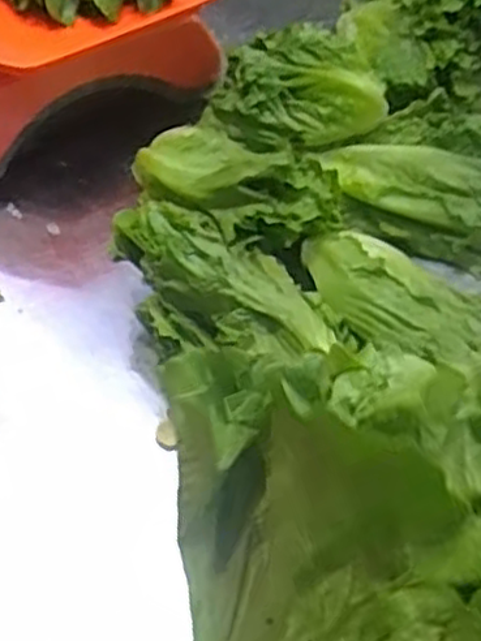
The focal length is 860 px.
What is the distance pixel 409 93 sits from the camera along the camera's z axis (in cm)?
68.6

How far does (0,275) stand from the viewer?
643 mm

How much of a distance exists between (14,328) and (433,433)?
0.44 meters

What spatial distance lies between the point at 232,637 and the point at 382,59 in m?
0.60

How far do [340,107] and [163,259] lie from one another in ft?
0.71

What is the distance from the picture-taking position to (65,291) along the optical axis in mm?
645

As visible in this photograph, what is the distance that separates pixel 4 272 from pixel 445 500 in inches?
19.54

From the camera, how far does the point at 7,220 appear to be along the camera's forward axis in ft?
2.23

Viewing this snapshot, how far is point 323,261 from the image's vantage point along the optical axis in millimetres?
588

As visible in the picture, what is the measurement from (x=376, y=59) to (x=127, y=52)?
0.703 feet

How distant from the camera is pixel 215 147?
2.149ft

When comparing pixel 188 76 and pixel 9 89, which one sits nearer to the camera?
pixel 9 89

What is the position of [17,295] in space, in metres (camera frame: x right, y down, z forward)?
(-0.168, -0.019, 0.632)

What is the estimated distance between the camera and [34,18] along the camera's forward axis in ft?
2.12

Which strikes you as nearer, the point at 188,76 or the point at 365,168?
the point at 365,168

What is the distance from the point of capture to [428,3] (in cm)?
70.7

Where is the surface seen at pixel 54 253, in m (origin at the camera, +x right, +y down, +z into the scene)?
(-0.148, -0.053, 0.669)

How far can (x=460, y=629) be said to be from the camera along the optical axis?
0.21m

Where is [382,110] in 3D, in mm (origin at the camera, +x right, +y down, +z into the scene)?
(104, -158, 670)

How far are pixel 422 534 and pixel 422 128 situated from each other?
50.8 centimetres
